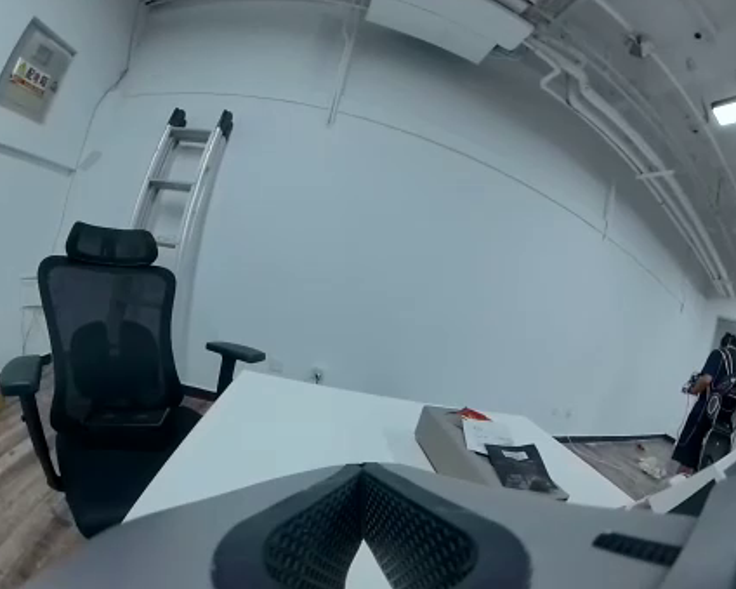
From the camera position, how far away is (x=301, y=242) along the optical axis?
165.9 cm

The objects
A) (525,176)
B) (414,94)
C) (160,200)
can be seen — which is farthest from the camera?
(525,176)

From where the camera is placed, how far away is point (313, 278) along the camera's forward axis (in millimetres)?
1678

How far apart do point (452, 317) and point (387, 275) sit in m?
0.56

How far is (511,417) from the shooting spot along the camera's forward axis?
2.131 ft

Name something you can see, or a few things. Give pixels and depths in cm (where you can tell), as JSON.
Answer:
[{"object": "tray", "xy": [457, 445], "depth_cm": 32.0}, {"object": "person", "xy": [717, 398]}]

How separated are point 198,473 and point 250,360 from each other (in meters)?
0.51

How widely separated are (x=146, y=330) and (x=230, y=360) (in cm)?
39.7

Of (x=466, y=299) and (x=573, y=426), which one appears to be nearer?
(x=466, y=299)

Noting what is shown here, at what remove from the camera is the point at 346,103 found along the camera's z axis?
1676mm

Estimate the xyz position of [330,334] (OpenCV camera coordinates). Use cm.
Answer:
(-24.8, 26.3, 171.0)

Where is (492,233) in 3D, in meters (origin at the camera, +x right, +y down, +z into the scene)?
(0.916, -0.468, 1.867)

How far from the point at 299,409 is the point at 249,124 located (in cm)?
191.5

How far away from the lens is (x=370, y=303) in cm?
173.7

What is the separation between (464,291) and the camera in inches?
72.44

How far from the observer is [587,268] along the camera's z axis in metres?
2.07

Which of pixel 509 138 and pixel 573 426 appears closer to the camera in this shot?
pixel 509 138

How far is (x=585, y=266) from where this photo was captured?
2061mm
